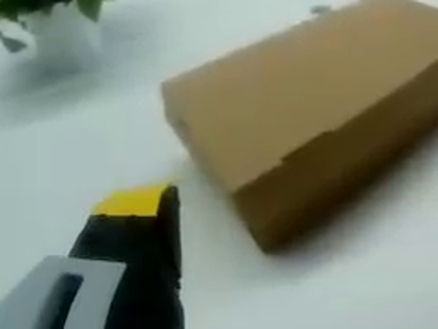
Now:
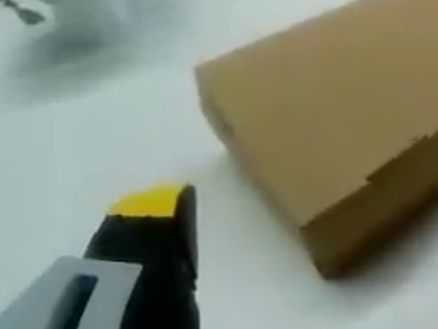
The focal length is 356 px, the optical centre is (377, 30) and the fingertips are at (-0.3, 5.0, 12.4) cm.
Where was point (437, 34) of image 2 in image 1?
[354, 52]
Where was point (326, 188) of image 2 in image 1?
[254, 167]
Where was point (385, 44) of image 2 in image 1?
[311, 61]
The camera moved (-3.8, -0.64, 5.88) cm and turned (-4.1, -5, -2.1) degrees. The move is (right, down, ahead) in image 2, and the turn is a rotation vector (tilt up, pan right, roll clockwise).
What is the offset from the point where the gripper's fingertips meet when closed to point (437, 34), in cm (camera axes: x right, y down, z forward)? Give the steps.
Match in image 1: (354, 52)
Lens distortion: small
Corrected for the turn = (354, 52) rotated by (4.1, 5, 2.1) degrees = (385, 26)
Shift in x = 385 - 437 = -52 px
Pixels from centre = 385 - 377 = 8 px
Depth = (focal length * move right - pixels from centre * move ahead) / shift = (356 * (-3.8) - 8 * 5.88) / (-52) = (-1352.8 - 47.04) / (-52) = -1399.84 / (-52) = 26.9 cm
Right of the camera = (x - centre x) * depth / focal length = (437 - 377) * 26.9 / 356 = 4.5 cm
Down from the camera = (y - centre y) * depth / focal length = (34 - 30) * 26.9 / 356 = 0.3 cm
From the fingertips = (right, down, depth) - fingertips = (4.5, 0.3, 26.9) - (-0.3, 5.0, 12.4) = (4.8, -4.7, 14.5) cm
Between the fingers? no
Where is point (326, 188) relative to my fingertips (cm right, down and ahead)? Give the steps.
Match in image 1: (254, 167)
Lens distortion: noticeable, but triangulation still works here
Corrected for the turn = (254, 167) rotated by (4.1, 5, 2.1) degrees = (286, 132)
Shift in y = 132 - 188 = -56 px
Pixels from centre = 132 - 30 = 102 px
Depth = (focal length * move down - pixels from centre * move ahead) / shift = (356 * (-0.64) - 102 * 5.88) / (-56) = (-227.84 - 599.76) / (-56) = -827.6 / (-56) = 14.8 cm
Right of the camera ≈ -2.3 cm
Down from the camera ≈ 7.1 cm
From the fingertips = (right, down, depth) - fingertips = (-2.3, 7.1, 14.8) - (-0.3, 5.0, 12.4) = (-2.0, 2.1, 2.4) cm
Between the fingers? no
